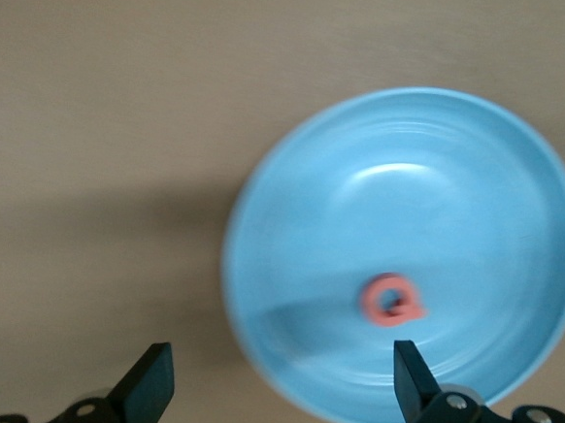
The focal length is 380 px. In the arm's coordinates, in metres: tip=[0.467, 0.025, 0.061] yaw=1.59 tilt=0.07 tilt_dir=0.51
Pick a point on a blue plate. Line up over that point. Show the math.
Blue plate: at (432, 201)
Going straight down, the gripper lands at: (285, 296)
Error right in the picture ~ 0.088 m
Error up in the picture ~ 0.054 m
Picture right, in the arm's axes = (cos(yaw), sin(yaw)) = (cos(1.59), sin(1.59)) = (-0.019, 1.000)
Picture up, in the arm's axes = (-sin(yaw), cos(yaw)) = (-1.000, -0.019)
Move = error right * picture right + error up * picture up = 0.088 * (-0.019, 1.000) + 0.054 * (-1.000, -0.019) = (-0.056, 0.087) m
New position = tip + move = (0.467, 0.025) + (-0.056, 0.087) = (0.411, 0.112) m
Length of the move = sqrt((-0.056)**2 + 0.087**2) = 0.103 m
Lined up before the move (within 0.02 m)? 0.103 >= 0.02, so no
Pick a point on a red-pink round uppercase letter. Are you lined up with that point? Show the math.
Red-pink round uppercase letter: at (392, 301)
Going straight down, the gripper lands at: (285, 296)
Error right in the picture ~ 0.066 m
Error up in the picture ~ -0.007 m
Picture right, in the arm's axes = (cos(yaw), sin(yaw)) = (cos(1.59), sin(1.59)) = (-0.019, 1.000)
Picture up, in the arm's axes = (-sin(yaw), cos(yaw)) = (-1.000, -0.019)
Move = error right * picture right + error up * picture up = 0.066 * (-0.019, 1.000) + (-0.007) * (-1.000, -0.019) = (0.006, 0.066) m
New position = tip + move = (0.467, 0.025) + (0.006, 0.066) = (0.473, 0.091) m
Length of the move = sqrt(0.006**2 + 0.066**2) = 0.066 m
Lined up (within 0.02 m)? 0.066 >= 0.02, so no
